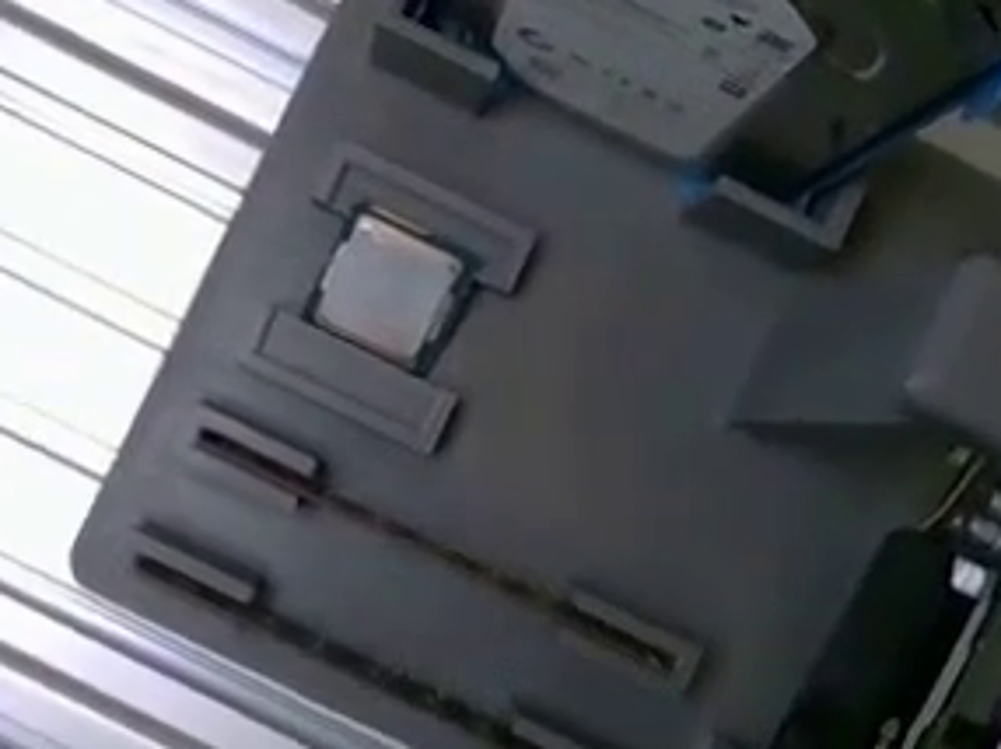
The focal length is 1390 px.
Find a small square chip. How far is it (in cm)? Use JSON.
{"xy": [386, 288], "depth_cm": 36.2}
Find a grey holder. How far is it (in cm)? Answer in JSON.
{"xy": [705, 439], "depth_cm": 37.1}
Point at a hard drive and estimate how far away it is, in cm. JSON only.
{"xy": [687, 12], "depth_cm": 27.5}
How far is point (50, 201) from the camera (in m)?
0.376
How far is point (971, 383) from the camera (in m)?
0.236
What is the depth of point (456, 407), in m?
0.369
